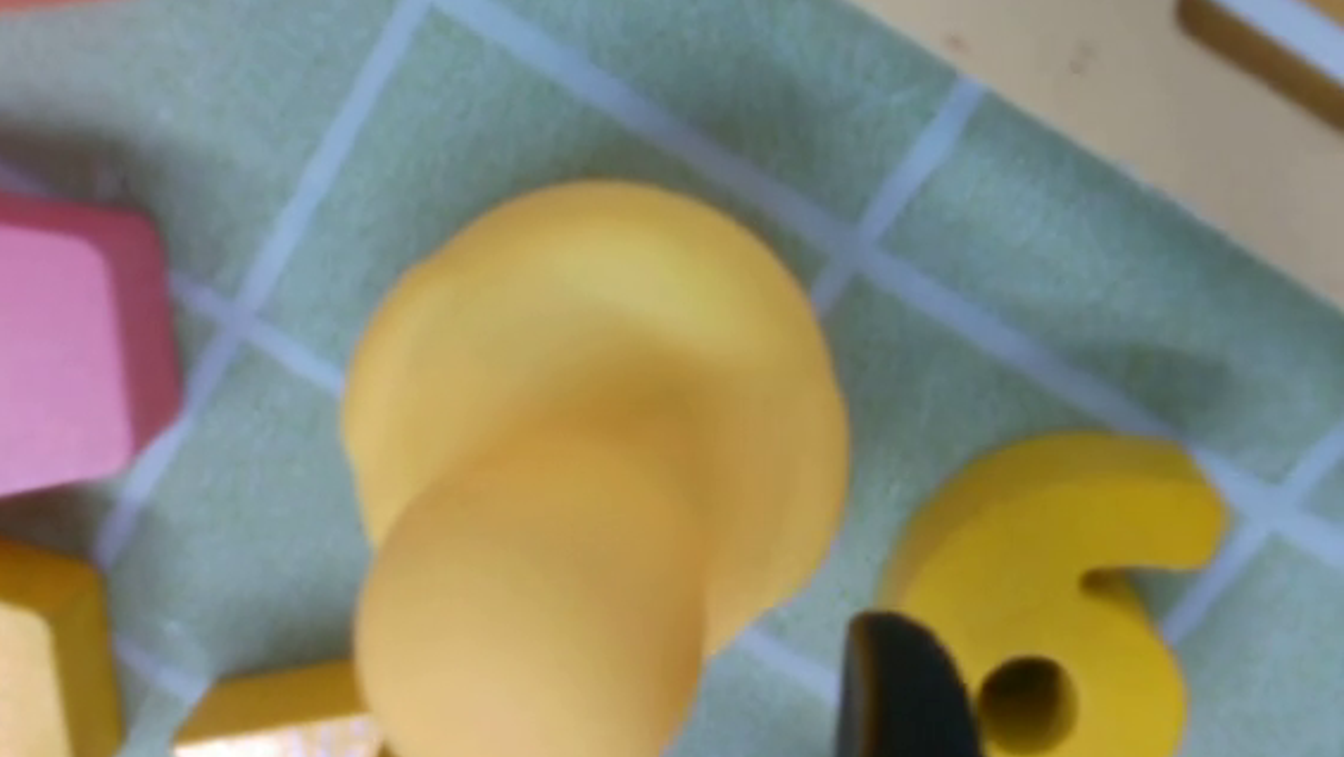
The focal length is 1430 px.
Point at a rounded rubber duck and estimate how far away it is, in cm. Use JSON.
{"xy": [583, 472], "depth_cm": 12.0}
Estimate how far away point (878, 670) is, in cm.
10.1
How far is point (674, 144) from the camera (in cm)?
14.1
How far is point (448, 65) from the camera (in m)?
0.142
